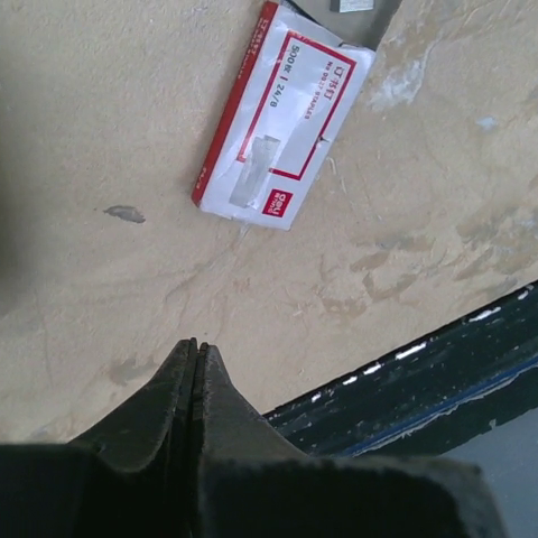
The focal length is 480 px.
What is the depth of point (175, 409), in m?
0.091
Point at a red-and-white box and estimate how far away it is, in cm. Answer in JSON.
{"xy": [300, 79], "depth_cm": 15.3}
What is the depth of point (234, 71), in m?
0.158
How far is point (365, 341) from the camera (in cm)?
25.0
